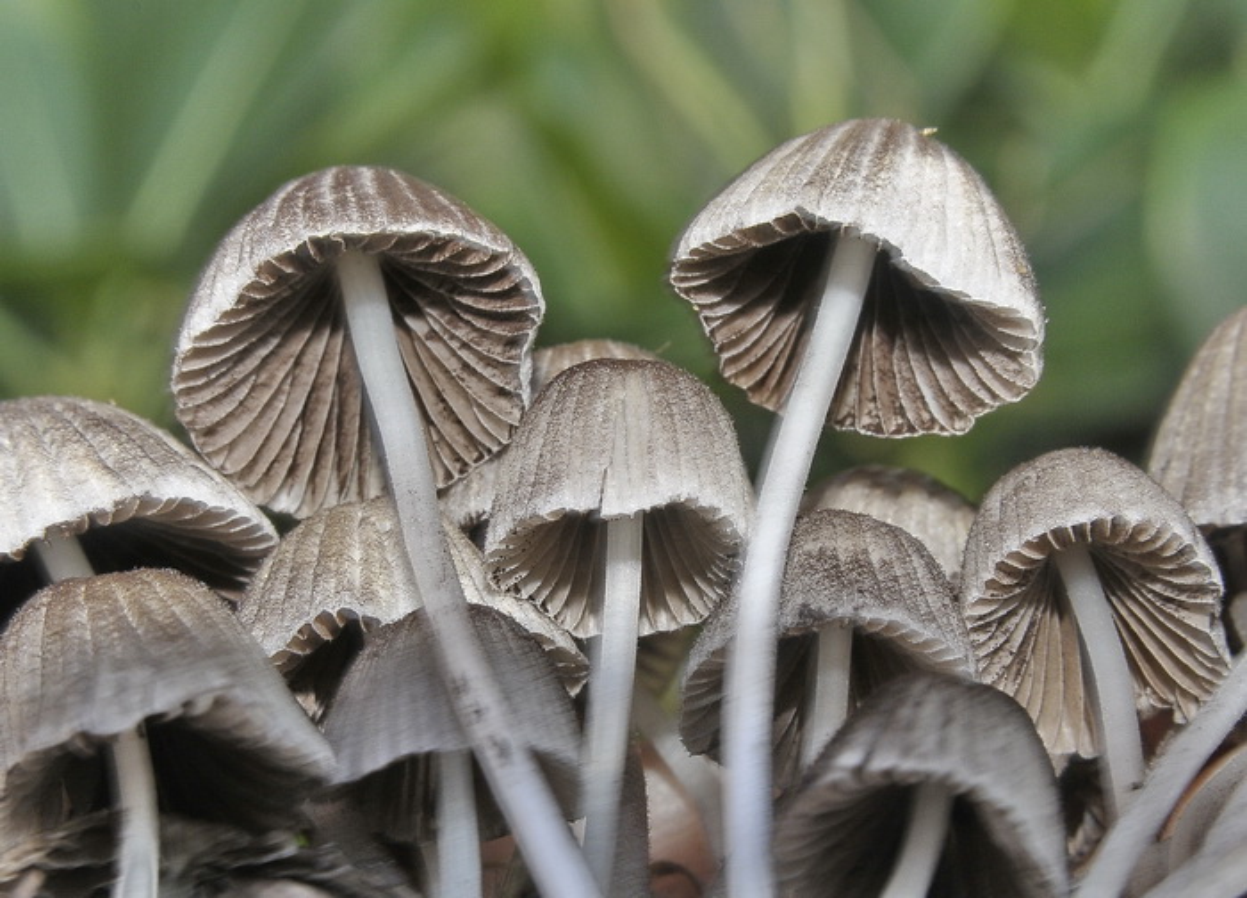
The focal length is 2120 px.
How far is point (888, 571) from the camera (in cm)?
6.6
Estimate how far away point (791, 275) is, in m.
0.074
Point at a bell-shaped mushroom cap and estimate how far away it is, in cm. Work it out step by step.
Position in the image: (305, 353)
Opposite edges: (180, 417), (522, 257)
Span in the image = sqrt((522 - 180)^2 + (417 - 257)^2) = 378 px
True span ≈ 1.3 cm
Depth = focal length * true span / span in the image = 2120 * 1.3 / 378 = 7.3 cm
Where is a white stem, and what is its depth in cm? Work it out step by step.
Position in the image: (610, 695)
Opposite edges: (603, 888), (627, 517)
Span in the image = sqrt((627 - 603)^2 + (888 - 517)^2) = 372 px
True span ≈ 1.1 cm
Depth = focal length * true span / span in the image = 2120 * 1.1 / 372 = 6.3 cm
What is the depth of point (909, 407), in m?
0.074
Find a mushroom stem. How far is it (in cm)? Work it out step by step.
Position in the image: (772, 569)
Opposite edges: (729, 889), (841, 232)
Span in the image = sqrt((841 - 729)^2 + (889 - 232)^2) = 666 px
True span ≈ 2.0 cm
Depth = focal length * true span / span in the image = 2120 * 2.0 / 666 = 6.4 cm
